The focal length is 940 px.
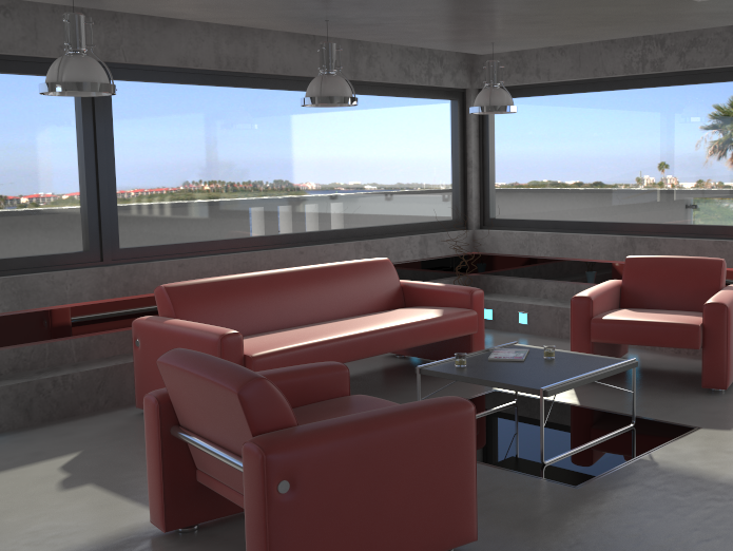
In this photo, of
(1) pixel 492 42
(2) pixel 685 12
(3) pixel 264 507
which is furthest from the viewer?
(1) pixel 492 42

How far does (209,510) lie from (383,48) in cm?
556

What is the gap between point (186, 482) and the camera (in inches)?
171

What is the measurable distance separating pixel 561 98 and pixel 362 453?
6393 millimetres

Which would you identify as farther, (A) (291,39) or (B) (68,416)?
(A) (291,39)

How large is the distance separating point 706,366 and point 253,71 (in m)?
4.29

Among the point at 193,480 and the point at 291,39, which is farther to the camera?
the point at 291,39

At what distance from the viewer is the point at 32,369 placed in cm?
668

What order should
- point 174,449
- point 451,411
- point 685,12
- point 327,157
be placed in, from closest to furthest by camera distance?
point 451,411 → point 174,449 → point 685,12 → point 327,157

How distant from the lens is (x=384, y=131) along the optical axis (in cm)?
914

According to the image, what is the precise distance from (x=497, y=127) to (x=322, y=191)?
230 cm

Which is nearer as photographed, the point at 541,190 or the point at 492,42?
the point at 492,42

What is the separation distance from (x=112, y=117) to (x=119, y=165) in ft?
1.19

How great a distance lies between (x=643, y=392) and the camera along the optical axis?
21.9ft

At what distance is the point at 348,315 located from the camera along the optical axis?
751cm

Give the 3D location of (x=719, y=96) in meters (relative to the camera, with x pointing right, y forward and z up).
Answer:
(3.11, 8.04, 1.58)

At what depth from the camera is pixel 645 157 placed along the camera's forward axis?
8.62 metres

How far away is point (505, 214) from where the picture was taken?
987cm

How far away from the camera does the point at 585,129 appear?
9.05m

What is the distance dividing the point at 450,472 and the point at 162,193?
4.31 metres

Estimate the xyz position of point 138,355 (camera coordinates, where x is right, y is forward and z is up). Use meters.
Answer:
(-1.54, 6.46, -0.54)

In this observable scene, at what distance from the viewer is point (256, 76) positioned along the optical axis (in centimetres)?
794

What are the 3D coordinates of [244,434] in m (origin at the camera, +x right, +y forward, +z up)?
(-0.47, 3.67, -0.61)
